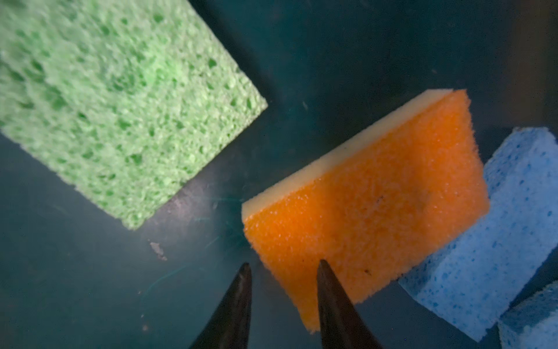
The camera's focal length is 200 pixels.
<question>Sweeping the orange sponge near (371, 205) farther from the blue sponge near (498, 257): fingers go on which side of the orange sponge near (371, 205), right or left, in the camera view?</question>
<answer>right</answer>
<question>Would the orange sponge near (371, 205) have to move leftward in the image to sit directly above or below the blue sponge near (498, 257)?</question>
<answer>no</answer>
